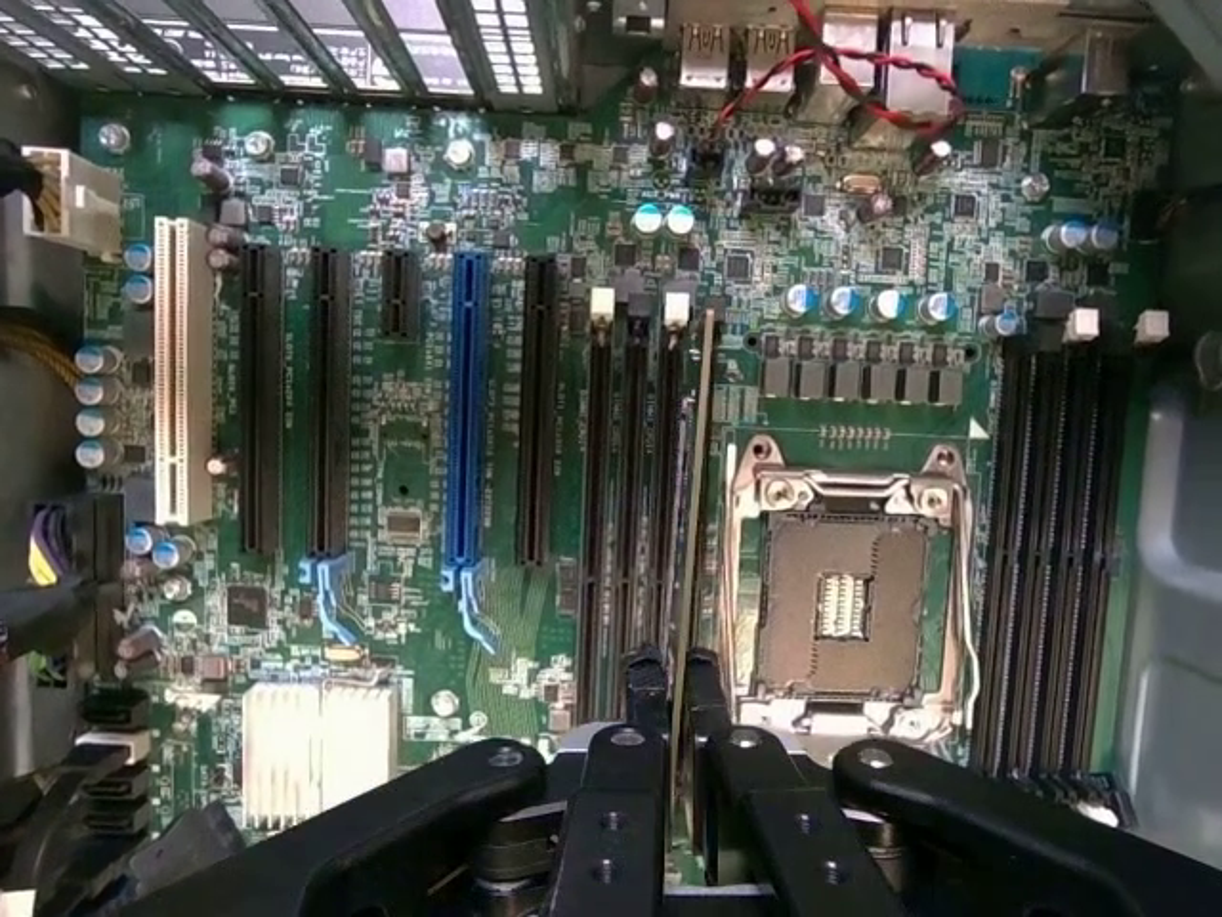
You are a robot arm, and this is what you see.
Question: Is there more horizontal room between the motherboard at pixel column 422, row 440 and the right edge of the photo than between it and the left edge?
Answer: Yes

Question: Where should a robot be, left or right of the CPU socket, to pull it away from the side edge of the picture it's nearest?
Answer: Left

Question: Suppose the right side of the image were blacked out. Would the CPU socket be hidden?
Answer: Yes

